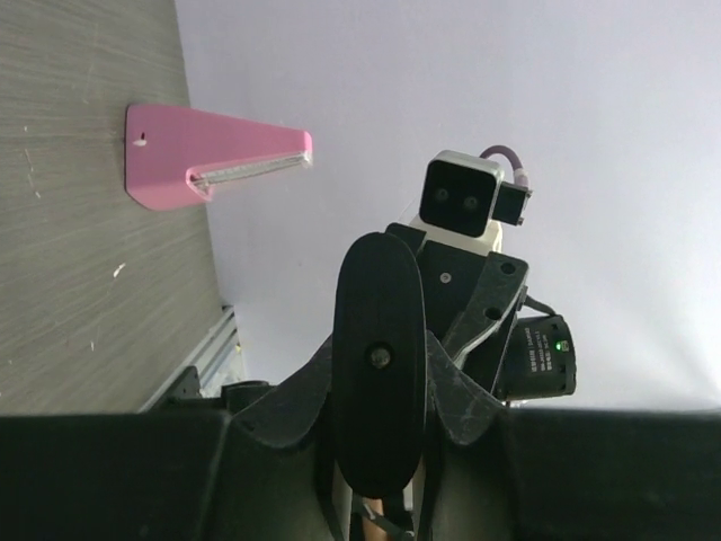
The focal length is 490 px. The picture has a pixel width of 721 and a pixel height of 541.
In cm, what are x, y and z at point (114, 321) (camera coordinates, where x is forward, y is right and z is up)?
(50.4, -24.8, -5.2)

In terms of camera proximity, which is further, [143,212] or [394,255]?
[143,212]

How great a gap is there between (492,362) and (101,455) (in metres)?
0.227

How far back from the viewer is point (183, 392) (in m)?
0.632

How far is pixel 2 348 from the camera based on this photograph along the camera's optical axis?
361mm

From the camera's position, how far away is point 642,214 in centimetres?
80.1

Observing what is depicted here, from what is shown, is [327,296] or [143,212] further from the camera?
[327,296]

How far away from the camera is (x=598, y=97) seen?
0.754 meters

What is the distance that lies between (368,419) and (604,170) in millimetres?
835

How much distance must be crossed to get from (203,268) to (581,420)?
2.528ft

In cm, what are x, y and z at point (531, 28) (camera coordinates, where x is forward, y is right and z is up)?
(73.2, 26.4, 37.2)

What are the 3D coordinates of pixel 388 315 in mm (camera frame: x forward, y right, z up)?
(80, 5, -7)

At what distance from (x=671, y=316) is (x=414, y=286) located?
95.2cm

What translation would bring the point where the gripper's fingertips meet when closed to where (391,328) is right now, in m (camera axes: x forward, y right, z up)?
(-0.069, 0.000, 0.009)

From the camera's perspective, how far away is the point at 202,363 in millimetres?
714

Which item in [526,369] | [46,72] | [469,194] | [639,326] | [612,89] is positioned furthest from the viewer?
[639,326]

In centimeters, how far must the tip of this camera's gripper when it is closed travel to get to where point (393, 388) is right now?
7.0

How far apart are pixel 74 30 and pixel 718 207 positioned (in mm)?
948

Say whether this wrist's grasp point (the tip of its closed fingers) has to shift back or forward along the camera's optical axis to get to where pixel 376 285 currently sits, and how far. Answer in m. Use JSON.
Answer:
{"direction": "back", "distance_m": 0.068}

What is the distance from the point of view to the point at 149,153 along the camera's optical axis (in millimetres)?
548

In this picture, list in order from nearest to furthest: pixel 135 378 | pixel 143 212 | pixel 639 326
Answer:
pixel 135 378 → pixel 143 212 → pixel 639 326

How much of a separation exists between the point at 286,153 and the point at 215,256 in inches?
13.37

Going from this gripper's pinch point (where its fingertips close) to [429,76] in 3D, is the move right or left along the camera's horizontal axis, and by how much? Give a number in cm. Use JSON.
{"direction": "right", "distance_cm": 10.4}

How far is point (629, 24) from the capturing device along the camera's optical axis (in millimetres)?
724

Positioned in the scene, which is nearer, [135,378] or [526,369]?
[526,369]

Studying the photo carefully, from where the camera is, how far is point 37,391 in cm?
39.0

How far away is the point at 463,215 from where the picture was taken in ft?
0.931
